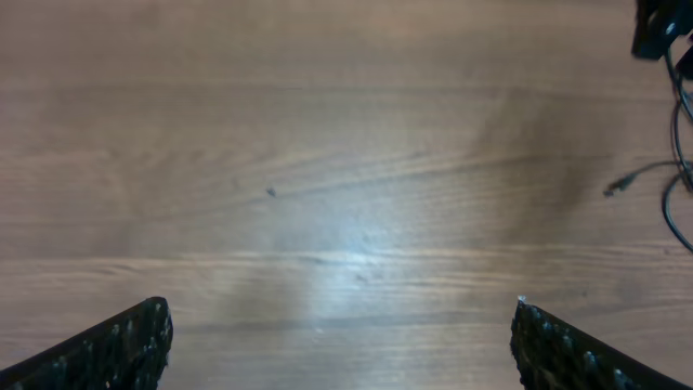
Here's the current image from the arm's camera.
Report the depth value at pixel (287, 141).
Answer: 42.7cm
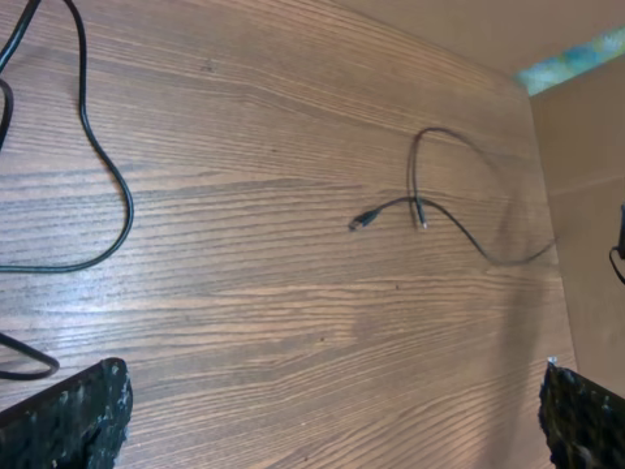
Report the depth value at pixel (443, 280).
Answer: 59.8cm
